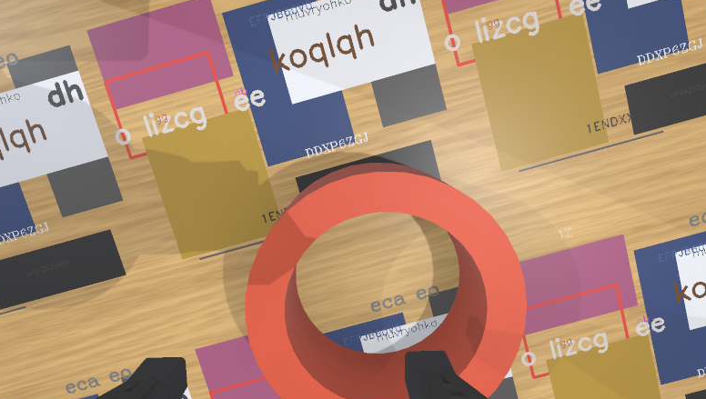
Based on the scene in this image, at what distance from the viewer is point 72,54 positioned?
0.229m

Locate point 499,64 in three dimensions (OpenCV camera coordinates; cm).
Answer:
(6.4, -5.9, 23.3)

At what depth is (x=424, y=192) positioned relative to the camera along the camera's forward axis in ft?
0.627

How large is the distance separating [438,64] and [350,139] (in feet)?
0.165

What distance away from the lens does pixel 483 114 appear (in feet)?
0.773

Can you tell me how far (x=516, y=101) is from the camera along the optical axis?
0.771 ft

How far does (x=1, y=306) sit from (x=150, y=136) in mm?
108

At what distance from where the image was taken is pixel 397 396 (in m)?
0.209

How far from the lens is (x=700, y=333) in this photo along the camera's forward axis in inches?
9.89

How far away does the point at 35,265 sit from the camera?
0.791ft

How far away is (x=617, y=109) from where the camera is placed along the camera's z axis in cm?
23.6

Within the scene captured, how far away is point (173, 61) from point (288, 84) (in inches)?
2.02

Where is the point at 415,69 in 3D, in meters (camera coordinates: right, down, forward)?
(0.027, -0.057, 0.232)

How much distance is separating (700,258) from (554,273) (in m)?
0.068

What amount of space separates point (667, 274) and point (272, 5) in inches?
8.54

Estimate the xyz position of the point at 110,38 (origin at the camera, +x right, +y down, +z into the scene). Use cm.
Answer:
(-10.5, -7.0, 22.8)

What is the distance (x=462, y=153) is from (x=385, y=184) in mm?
62

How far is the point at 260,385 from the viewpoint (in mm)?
251
